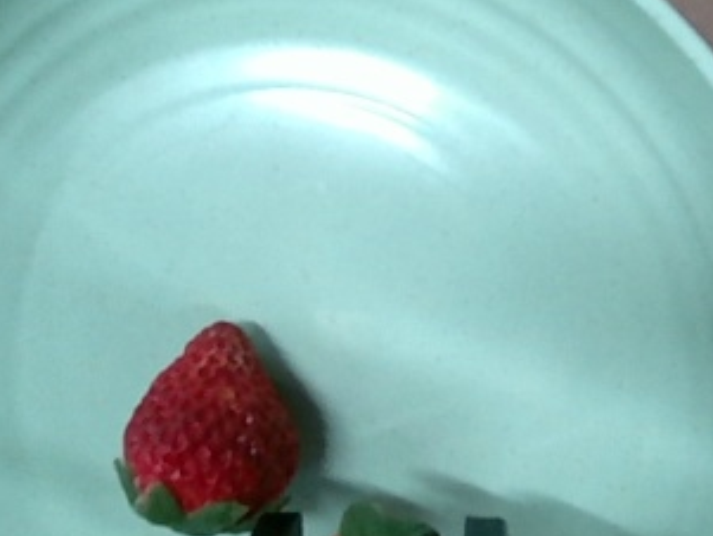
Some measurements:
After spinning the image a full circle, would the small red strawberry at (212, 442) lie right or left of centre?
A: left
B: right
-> A: left
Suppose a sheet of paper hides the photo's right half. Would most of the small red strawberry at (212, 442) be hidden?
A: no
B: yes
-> A: no
